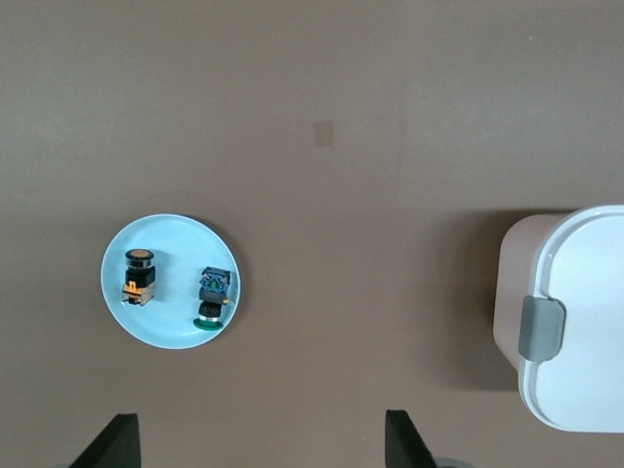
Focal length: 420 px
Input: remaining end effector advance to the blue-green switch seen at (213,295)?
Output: 37.3 centimeters ahead.
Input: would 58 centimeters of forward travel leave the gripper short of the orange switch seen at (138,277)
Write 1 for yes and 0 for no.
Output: 0
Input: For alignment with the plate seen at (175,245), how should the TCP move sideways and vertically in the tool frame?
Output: Just 14.4 centimeters to the left and 5.1 centimeters up.
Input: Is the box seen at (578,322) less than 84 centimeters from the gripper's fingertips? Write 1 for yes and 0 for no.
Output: 1
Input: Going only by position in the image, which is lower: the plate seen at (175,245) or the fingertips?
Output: In the image, the fingertips appear lower than the plate seen at (175,245).
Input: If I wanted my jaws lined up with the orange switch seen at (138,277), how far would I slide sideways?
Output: Best guess: 18.4 centimeters to the left.
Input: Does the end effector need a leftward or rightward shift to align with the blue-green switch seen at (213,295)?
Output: That's left.
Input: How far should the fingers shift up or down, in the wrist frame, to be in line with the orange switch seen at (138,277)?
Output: About 1.1 centimeters up.
